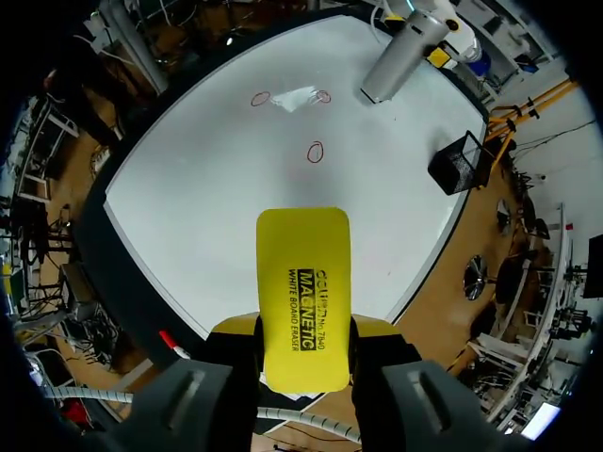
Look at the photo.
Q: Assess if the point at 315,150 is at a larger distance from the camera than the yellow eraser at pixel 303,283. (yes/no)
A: yes
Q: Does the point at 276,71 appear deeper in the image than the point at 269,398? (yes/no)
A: yes
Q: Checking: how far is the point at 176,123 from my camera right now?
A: The depth is 28.1 centimetres.
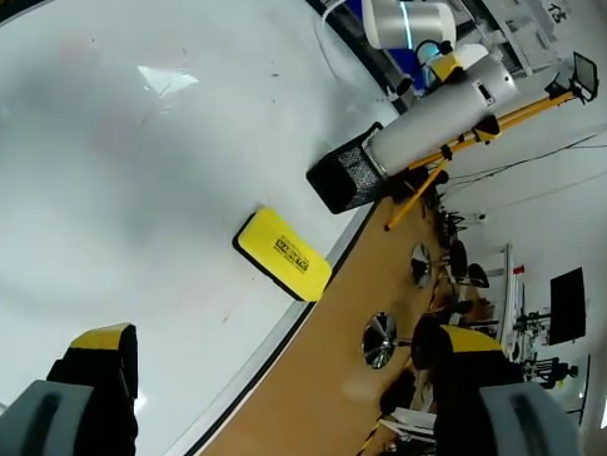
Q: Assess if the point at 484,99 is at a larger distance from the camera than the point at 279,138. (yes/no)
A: no
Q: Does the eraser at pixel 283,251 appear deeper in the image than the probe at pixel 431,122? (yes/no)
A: yes
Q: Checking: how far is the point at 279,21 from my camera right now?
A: The depth is 40.0 centimetres.
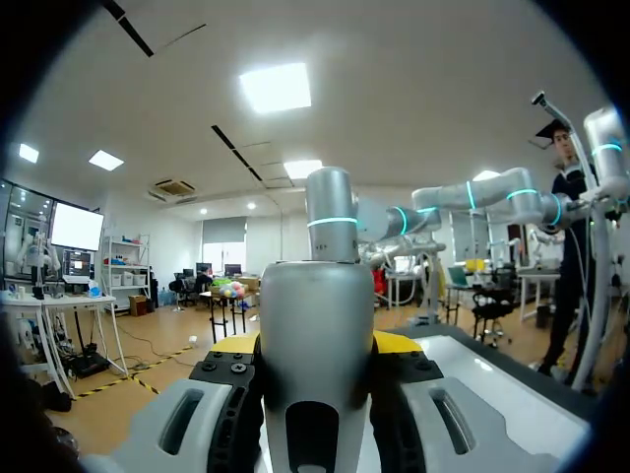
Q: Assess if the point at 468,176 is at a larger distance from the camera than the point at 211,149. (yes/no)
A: yes
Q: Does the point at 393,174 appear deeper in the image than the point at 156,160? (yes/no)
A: yes
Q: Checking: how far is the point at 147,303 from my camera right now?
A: The depth is 308.6 centimetres.
